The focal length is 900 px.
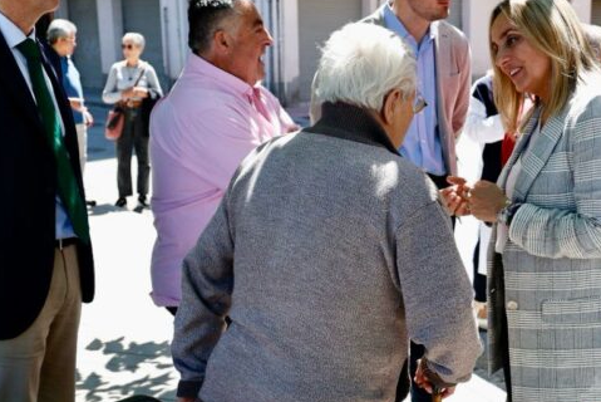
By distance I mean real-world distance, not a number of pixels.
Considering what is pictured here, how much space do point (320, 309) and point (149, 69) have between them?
9.61m

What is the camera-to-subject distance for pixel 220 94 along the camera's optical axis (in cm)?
341

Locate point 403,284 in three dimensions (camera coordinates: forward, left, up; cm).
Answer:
(210, -24, -20)

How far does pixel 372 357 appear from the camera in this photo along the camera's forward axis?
7.16ft

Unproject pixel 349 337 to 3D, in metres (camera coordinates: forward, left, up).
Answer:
(2.15, -0.12, -0.33)

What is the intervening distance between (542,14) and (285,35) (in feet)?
75.2

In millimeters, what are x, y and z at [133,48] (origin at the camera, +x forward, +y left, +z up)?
(11241, 1930, 1778)

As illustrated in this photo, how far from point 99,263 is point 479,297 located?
12.3ft

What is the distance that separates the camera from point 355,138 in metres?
2.19

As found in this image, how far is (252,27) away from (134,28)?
91.0 feet

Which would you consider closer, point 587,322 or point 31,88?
point 587,322

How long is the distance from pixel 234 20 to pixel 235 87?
0.25 metres

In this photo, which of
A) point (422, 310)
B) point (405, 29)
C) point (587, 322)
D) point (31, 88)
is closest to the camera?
point (422, 310)

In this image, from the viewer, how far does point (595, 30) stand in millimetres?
3849

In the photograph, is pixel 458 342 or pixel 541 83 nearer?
pixel 458 342

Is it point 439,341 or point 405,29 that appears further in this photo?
point 405,29

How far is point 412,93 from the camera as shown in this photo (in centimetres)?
229

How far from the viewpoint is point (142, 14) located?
29.9 meters

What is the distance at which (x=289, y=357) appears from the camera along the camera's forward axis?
217 centimetres

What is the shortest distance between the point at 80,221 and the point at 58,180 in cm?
17

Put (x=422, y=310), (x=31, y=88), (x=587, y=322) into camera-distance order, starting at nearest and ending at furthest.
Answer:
(x=422, y=310) → (x=587, y=322) → (x=31, y=88)

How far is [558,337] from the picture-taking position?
256 centimetres

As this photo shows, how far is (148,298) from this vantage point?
278 inches
